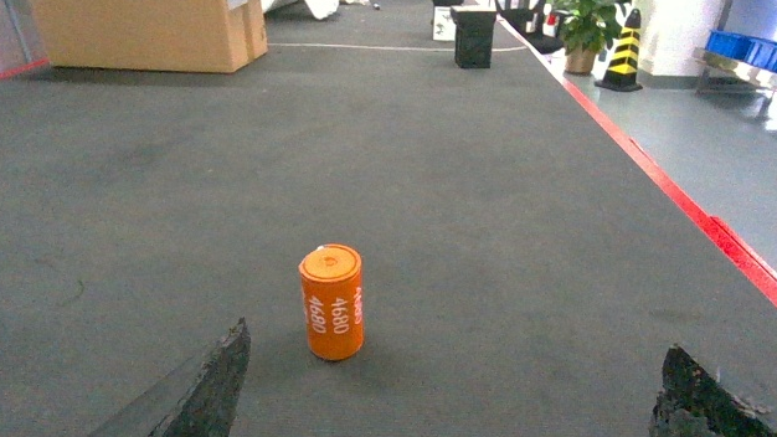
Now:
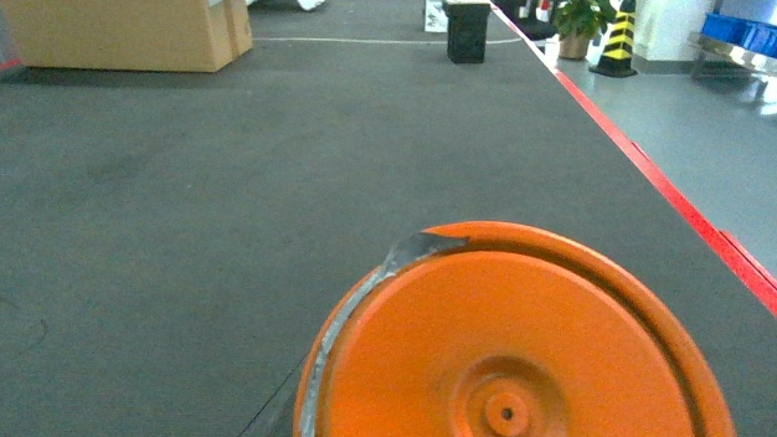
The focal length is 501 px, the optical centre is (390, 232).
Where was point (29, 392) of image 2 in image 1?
[70, 337]
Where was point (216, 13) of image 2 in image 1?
[234, 17]
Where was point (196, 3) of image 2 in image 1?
[216, 7]
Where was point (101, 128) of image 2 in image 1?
[125, 120]
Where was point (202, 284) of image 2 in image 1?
[225, 252]
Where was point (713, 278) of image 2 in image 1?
[702, 255]
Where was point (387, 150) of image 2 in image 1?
[397, 143]
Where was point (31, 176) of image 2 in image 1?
[62, 160]
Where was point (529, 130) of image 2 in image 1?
[532, 128]
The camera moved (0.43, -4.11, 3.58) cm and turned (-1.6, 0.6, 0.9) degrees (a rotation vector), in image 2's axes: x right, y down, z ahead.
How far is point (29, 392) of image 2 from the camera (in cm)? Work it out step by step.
Match in image 1: (70, 337)
Lens distortion: small
With the camera's turn undone = (70, 337) rotated by (1.6, -0.6, -0.9) degrees = (66, 328)
Parallax in y = 328 - 392 = -64 px
Pixels from centre = 328 - 232 = 96 px
Depth = (focal length × move down - pixels from centre × move ahead) / parallax = (501 × (-4.11) - 96 × 3.58) / (-64) = (-2059.11 - 343.68) / (-64) = -2402.79 / (-64) = 37.5 cm
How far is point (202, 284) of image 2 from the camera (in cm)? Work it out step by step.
Match in image 1: (225, 252)
Lens distortion: small
With the camera's turn undone = (225, 252) rotated by (1.6, -0.6, -0.9) degrees = (220, 241)
Parallax in y = 241 - 284 = -43 px
Pixels from centre = 241 - 232 = 9 px
Depth = (focal length × move down - pixels from centre × move ahead) / parallax = (501 × (-4.11) - 9 × 3.58) / (-43) = (-2059.11 - 32.22) / (-43) = -2091.33 / (-43) = 48.6 cm
